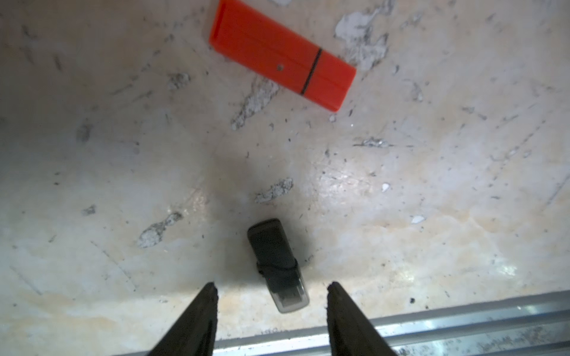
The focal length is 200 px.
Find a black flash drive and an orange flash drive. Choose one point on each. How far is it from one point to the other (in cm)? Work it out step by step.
Black flash drive: at (271, 247), depth ≈ 10.1 cm
Orange flash drive: at (282, 55), depth ≈ 7.4 cm
Difference across the image ≈ 7.5 cm
Depth difference = 10.1 − 7.4 = 2.7 cm
Distance = √(difference across the image² + depth difference²) = √(7.5² + 2.7²) = 8.0 cm
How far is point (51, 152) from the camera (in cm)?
8.7
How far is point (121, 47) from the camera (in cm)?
7.7
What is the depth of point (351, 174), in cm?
9.8
